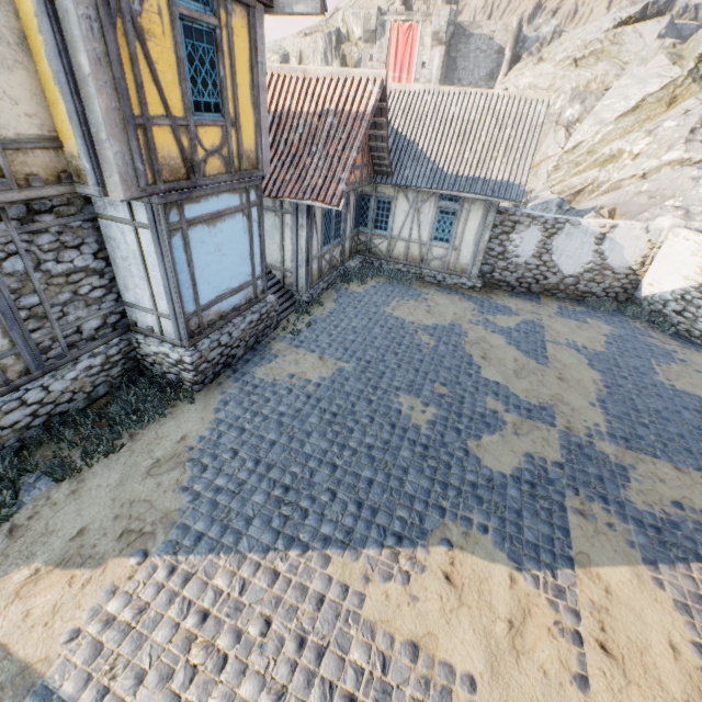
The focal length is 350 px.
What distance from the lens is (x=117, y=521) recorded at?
5309 mm

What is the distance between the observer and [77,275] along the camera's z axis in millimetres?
6469

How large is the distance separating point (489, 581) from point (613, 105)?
3492 centimetres

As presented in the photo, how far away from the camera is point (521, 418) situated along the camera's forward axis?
795 centimetres

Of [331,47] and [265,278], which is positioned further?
[331,47]

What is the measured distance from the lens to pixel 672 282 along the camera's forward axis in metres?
12.3

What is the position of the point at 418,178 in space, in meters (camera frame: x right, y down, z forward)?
(2.41, -6.18, 12.56)

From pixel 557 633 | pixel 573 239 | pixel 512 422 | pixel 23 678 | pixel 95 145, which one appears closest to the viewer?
pixel 23 678

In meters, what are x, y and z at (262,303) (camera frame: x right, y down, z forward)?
(-2.36, -1.28, 9.39)

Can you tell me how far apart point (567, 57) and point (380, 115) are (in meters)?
35.0

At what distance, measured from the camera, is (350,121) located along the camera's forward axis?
9.58 metres

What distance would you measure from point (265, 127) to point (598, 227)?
11717mm

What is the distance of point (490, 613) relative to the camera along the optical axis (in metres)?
4.71

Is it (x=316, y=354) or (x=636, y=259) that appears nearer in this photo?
(x=316, y=354)

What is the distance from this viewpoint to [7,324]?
5.64 m

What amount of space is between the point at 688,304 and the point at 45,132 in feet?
56.8

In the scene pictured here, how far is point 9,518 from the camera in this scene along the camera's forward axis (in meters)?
5.17

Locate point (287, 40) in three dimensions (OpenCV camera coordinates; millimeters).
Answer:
(-8165, -40255, 45438)

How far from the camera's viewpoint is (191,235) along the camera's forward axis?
670 centimetres

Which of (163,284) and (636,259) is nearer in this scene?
(163,284)

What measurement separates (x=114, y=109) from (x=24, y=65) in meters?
1.07

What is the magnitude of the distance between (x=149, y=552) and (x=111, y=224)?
18.4 ft

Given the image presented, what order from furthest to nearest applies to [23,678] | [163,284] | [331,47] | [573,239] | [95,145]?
[331,47]
[573,239]
[163,284]
[95,145]
[23,678]
